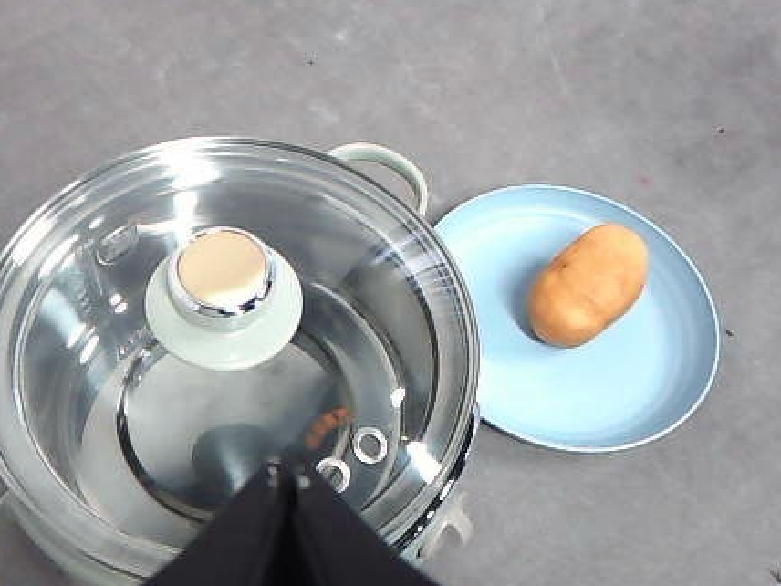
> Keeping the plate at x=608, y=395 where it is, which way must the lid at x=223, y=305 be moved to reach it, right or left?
Right.
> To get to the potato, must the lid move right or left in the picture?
Right.
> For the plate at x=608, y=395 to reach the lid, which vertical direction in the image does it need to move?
Up.
